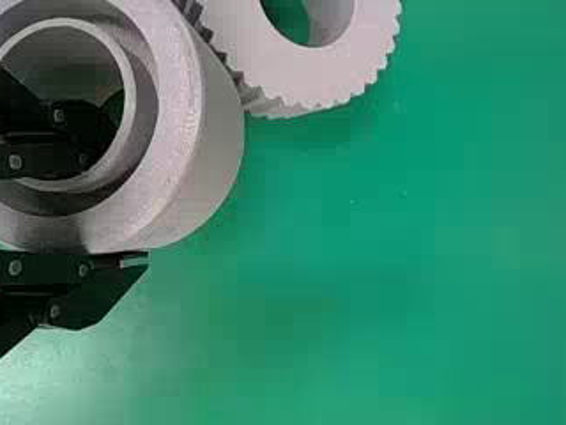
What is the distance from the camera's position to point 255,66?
0.168 meters

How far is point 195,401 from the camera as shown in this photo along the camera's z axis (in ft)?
0.724

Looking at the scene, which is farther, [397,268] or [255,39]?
[397,268]

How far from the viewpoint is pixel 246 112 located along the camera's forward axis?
220 mm

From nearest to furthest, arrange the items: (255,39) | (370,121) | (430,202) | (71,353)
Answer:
(255,39)
(71,353)
(370,121)
(430,202)

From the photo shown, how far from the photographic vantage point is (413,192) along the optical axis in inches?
10.53

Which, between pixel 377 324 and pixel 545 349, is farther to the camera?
pixel 545 349

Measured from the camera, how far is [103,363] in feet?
0.660

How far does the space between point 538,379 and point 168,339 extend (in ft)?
1.144

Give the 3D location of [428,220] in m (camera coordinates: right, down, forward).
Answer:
(0.107, 0.006, 0.275)

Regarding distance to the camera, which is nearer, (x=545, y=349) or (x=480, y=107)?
(x=480, y=107)

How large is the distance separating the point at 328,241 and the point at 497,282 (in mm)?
171

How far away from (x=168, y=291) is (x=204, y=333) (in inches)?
1.29

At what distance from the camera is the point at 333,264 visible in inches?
9.75

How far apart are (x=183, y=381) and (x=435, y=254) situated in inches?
7.64

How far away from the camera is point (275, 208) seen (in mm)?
229

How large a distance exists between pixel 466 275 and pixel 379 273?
0.086 m

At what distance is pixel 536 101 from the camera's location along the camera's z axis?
1.013ft

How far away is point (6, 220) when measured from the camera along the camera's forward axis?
12.9 centimetres

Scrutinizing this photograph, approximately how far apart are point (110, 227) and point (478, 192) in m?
0.270

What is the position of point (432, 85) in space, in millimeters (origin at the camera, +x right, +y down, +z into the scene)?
(106, -90, 266)

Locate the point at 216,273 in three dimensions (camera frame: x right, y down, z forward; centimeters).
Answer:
(-3.7, 3.5, 22.0)

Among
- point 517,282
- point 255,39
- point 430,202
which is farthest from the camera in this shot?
point 517,282
